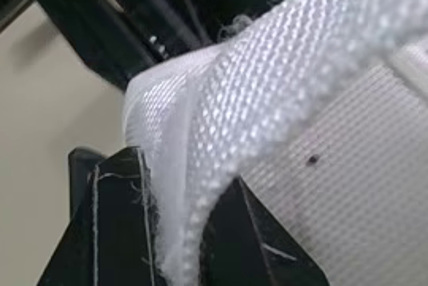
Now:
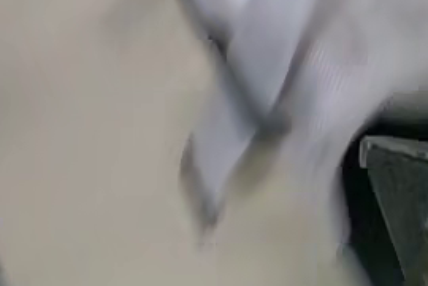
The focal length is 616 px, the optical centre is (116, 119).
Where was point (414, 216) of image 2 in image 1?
on the gripper
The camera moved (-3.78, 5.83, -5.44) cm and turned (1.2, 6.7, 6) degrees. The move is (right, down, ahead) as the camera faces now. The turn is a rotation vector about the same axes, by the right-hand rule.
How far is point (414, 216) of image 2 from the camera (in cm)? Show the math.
In image 1: it moves with the camera, so can't triangulate
Depth by eye ≈ 8.9 cm
